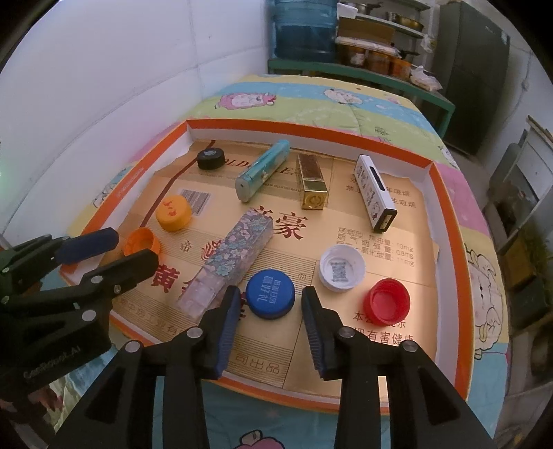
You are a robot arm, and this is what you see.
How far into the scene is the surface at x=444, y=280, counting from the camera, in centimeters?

12.5 centimeters

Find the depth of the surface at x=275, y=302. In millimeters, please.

117 millimeters

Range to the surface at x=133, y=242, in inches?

5.7 inches

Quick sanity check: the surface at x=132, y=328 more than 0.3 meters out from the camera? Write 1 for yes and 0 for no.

0

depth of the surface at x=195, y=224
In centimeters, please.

16.2 centimeters

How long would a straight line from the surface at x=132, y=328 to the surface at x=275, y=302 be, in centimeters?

10.1 centimeters

